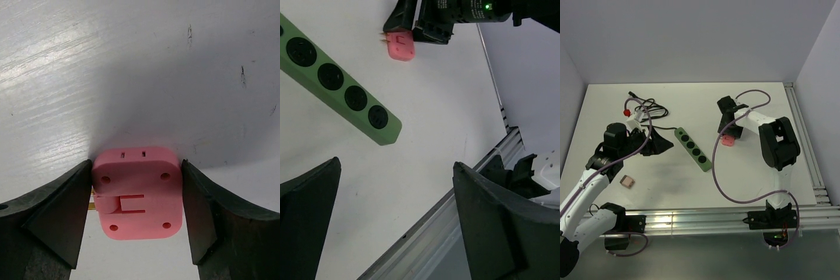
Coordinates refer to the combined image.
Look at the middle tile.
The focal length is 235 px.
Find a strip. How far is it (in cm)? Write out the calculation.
Pixel: (322, 79)
Edges: (308, 90), (334, 60)
Apparent size = sqrt((334 - 308)^2 + (90 - 60)^2) = 40 px
Actual size ≈ 5.3 cm
Depth = focal length * actual size / apparent size = 235 * 5.3 / 40 = 31.1 cm
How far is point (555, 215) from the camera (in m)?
0.068
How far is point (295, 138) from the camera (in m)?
0.300
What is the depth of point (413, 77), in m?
0.464
